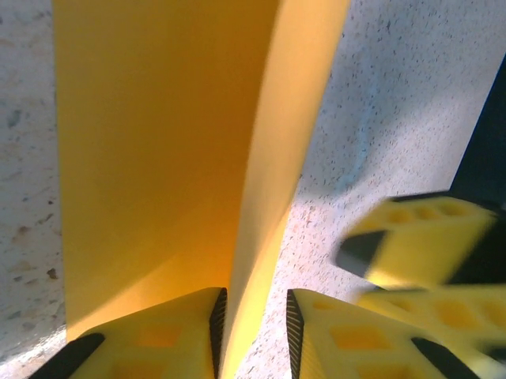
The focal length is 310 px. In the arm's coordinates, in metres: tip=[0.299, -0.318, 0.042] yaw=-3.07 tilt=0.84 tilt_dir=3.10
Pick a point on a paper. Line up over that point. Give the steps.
Paper: pixel (157, 157)
Spot straight below the gripper: (195, 254)
Offset right in the picture ≈ -0.007 m
Offset up in the picture ≈ 0.042 m
Picture right, in the arm's axes = (cos(yaw), sin(yaw)) = (cos(-3.07), sin(-3.07)) = (-0.997, -0.072)
Picture up, in the arm's axes = (-sin(yaw), cos(yaw)) = (0.072, -0.997)
Move = offset right · picture right + offset up · picture up = -0.007 · (-0.997, -0.072) + 0.042 · (0.072, -0.997) = (0.010, -0.041) m
Goal = tip + move = (0.299, -0.318) + (0.010, -0.041) = (0.309, -0.359) m
Length of the move = √(0.010² + (-0.041)²) = 0.042 m
Lined up already (within 0.02 m)? 0.042 ≥ 0.02, so no
